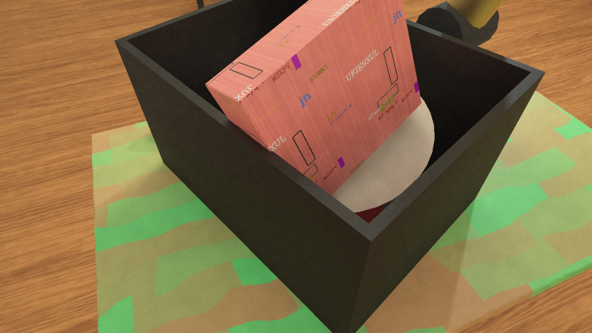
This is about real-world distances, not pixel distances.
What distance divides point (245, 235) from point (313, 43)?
27.4cm

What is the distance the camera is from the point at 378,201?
1.312 feet

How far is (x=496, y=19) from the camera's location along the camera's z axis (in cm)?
55.9

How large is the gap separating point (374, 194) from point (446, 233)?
0.176 metres

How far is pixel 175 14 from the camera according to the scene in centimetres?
257.9

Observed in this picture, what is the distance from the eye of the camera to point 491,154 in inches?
17.17

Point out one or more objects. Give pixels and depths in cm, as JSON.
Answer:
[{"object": "box", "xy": [324, 86], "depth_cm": 32.8}]

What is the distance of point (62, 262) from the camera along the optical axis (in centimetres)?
127.1

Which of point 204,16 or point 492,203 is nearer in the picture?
point 204,16

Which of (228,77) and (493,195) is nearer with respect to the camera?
(228,77)

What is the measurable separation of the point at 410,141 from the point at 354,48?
0.153m

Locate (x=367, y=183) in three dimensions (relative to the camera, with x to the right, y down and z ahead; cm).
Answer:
(8.2, 1.9, 42.0)

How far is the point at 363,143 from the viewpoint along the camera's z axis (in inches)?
15.51

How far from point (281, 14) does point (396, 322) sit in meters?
0.493

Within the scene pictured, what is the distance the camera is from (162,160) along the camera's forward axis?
0.620m

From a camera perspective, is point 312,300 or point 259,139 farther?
point 312,300

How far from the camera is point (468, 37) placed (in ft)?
1.752

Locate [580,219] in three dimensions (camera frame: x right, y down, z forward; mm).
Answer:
(408, 76, 528)
